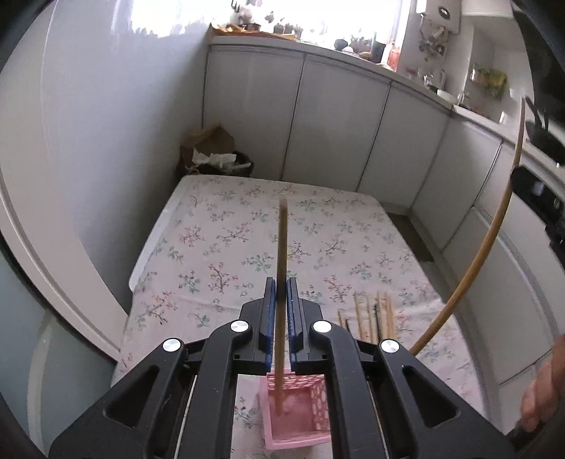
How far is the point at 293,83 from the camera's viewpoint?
2.442 feet

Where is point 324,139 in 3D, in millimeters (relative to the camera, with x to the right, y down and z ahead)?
(188, -414, 911)

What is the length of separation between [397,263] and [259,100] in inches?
31.37

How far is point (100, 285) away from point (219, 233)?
0.253 m

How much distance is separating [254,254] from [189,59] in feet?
2.271

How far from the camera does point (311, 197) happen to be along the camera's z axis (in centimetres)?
57.1

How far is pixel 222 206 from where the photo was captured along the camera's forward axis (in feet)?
1.587

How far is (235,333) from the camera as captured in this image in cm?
7.3

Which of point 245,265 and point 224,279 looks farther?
point 245,265

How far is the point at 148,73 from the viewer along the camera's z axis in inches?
13.49

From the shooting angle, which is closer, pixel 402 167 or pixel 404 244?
pixel 404 244

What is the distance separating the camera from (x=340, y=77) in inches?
28.26

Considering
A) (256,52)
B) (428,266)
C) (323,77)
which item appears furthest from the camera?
(428,266)

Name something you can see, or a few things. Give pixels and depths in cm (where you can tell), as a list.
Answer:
- floral tablecloth (230, 226): 43.8 cm
- pink basket (297, 429)
- wooden chopstick (281, 282): 11.5 cm

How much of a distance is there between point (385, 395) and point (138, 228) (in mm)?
604

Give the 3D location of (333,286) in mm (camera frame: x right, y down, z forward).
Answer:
(89, 98, 369)

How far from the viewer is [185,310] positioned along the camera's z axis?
28.2 cm

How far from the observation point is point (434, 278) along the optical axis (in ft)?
2.805
